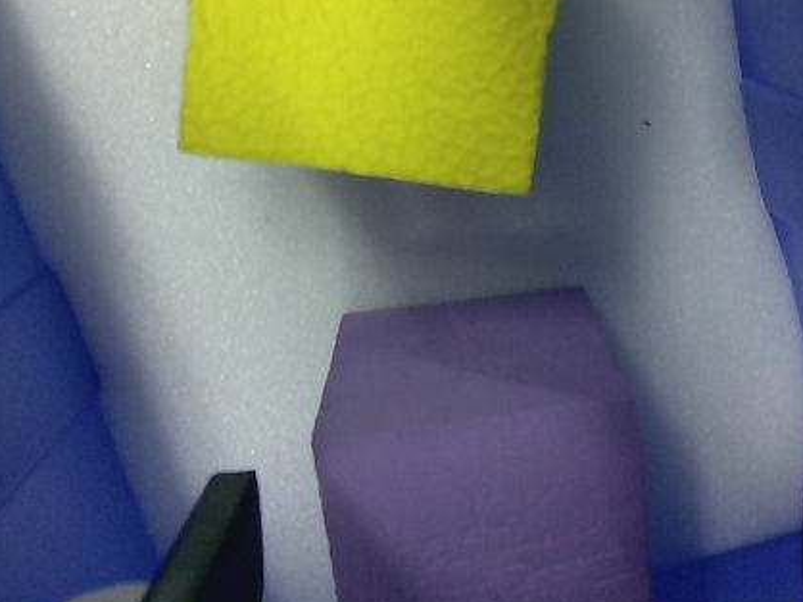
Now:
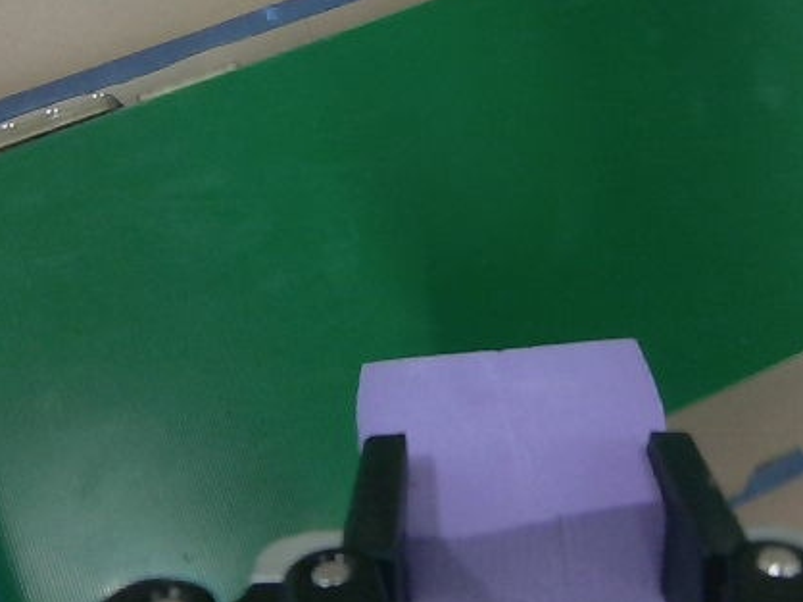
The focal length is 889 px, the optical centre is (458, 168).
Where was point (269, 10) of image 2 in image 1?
out of view
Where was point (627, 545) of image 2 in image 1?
moved
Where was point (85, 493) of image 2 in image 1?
out of view
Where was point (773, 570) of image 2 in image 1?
on the gripper
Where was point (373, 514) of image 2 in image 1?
on the gripper
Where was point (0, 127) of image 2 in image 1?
out of view
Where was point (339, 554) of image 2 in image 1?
on the gripper
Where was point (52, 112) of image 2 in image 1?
out of view
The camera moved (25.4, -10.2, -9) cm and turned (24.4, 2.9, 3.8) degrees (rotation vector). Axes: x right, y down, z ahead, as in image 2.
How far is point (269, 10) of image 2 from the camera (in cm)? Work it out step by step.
In image 1: out of view, so can't triangulate
Depth by eye ≈ 35.1 cm
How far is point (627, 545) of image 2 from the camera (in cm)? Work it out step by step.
In image 1: it moved, so can't triangulate
Depth by eye ≈ 13.6 cm
